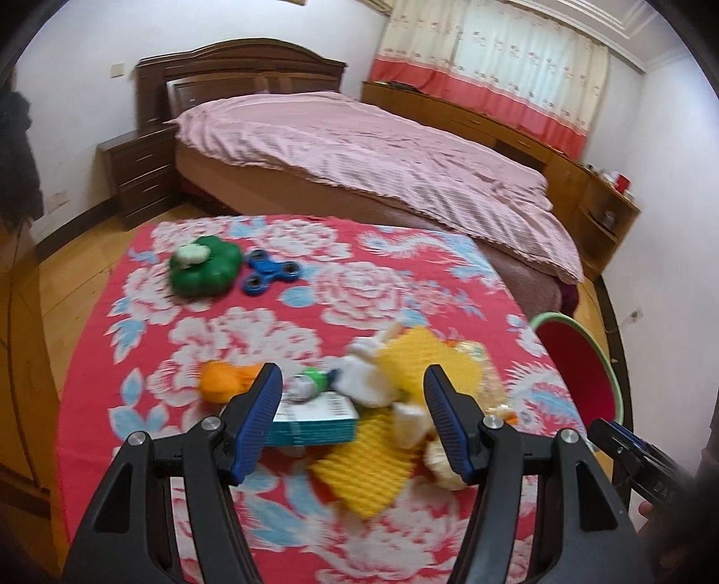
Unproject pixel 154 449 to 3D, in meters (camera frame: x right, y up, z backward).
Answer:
(-0.064, -0.048, -0.060)

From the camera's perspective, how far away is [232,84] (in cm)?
135.4

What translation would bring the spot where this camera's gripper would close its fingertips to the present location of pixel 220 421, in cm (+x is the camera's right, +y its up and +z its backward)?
(-4.2, -0.4, 5.7)

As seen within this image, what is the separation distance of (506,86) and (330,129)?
2457 mm

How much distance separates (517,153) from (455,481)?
3.069 meters

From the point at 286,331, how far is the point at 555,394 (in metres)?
0.315

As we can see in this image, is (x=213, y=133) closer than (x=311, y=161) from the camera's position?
No

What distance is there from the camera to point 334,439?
0.161 meters

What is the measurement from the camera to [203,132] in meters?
1.039

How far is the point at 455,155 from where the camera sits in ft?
4.059

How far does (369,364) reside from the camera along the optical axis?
0.212 meters

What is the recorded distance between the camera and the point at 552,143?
6.897 feet

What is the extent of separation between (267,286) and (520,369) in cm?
30.5

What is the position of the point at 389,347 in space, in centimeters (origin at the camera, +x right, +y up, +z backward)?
(2.5, -3.7, -20.3)

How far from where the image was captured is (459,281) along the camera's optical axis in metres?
0.368

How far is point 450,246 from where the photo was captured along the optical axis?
434 millimetres

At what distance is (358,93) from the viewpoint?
105.12 inches

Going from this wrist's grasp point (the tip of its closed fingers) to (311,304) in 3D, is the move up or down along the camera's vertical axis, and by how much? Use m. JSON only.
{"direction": "up", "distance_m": 0.027}

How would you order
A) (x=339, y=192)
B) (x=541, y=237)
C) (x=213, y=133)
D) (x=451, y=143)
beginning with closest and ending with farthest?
(x=541, y=237) → (x=339, y=192) → (x=213, y=133) → (x=451, y=143)

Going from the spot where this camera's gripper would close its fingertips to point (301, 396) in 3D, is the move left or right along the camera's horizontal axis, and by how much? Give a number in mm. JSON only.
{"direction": "left", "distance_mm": 37}

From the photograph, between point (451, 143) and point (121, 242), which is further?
point (451, 143)

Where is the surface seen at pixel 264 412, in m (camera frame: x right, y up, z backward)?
(-0.034, -0.042, -0.092)

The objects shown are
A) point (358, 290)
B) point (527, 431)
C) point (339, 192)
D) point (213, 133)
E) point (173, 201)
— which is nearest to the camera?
point (527, 431)

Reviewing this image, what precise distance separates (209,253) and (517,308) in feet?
1.344

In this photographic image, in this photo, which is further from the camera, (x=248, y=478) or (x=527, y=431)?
(x=527, y=431)

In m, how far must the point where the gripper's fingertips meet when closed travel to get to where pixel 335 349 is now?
0.126

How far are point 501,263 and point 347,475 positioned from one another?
677 mm
